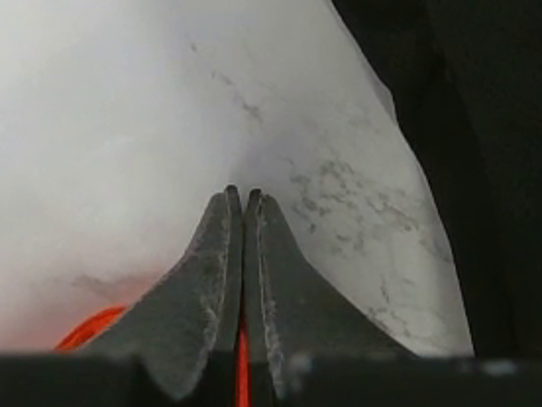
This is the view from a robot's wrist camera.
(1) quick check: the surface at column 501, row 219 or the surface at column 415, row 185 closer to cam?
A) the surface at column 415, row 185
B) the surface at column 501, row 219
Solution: B) the surface at column 501, row 219
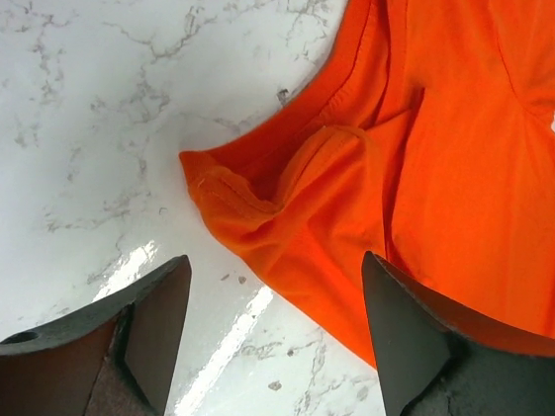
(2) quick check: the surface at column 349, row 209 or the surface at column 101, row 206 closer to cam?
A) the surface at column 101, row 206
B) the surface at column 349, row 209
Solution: A) the surface at column 101, row 206
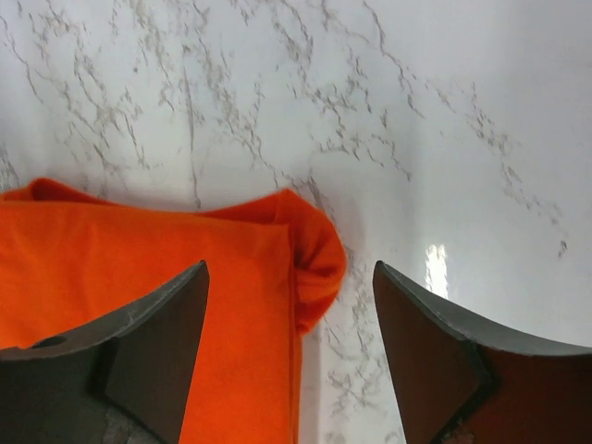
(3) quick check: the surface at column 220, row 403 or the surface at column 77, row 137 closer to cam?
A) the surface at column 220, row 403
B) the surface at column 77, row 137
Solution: A) the surface at column 220, row 403
